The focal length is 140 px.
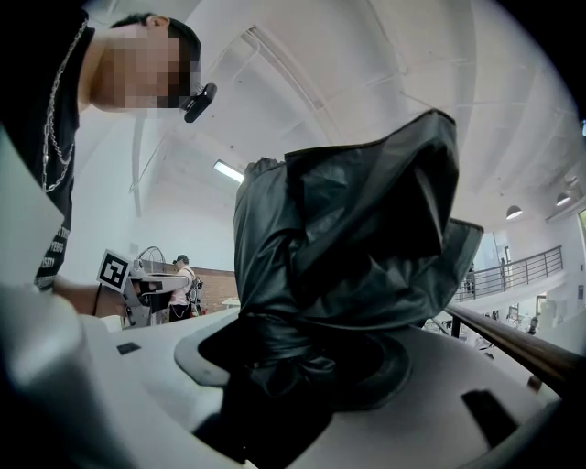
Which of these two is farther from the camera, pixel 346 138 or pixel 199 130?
pixel 346 138

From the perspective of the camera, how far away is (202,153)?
177.1cm

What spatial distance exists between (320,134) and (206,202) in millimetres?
2455

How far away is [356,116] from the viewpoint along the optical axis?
5.034 ft

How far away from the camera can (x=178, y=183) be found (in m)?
2.019

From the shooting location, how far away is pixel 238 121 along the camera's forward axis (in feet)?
4.982

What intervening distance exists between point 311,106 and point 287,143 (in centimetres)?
71.0

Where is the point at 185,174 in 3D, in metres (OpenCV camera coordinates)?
(-1.944, -1.081, 1.993)

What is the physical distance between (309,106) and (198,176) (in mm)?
2177

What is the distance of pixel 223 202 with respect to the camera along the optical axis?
2.813 metres

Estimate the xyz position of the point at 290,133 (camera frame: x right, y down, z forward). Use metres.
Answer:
(-0.048, -1.534, 1.818)

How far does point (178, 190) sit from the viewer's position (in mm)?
2032

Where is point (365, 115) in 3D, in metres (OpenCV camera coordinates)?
(1.041, -1.722, 1.502)

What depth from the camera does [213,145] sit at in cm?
172.2

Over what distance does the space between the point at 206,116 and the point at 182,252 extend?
86.55 inches

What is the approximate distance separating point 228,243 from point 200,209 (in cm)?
93.6

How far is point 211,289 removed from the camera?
2529 mm

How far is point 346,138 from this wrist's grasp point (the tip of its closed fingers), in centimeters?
255.0

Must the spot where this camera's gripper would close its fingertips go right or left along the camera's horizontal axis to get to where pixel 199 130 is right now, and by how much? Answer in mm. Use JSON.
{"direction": "left", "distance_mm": 1317}

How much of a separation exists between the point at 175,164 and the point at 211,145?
2.446ft

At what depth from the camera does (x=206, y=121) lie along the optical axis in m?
1.367
